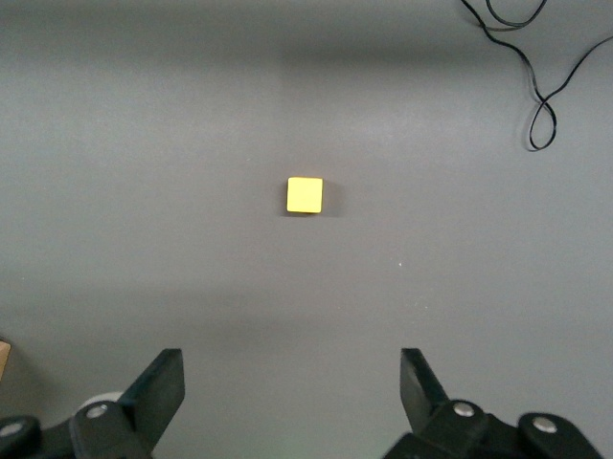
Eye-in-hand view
**In the camera image, which way does the gripper travel when it goes straight from the block at pixel column 5, row 348 over to the small bright yellow cube at pixel column 305, row 190: right or left?**
Right

**If the block at pixel column 5, row 348 tows the small bright yellow cube at pixel column 305, row 190 behind it, which way is the pair heading in the image, right or left?**
Left

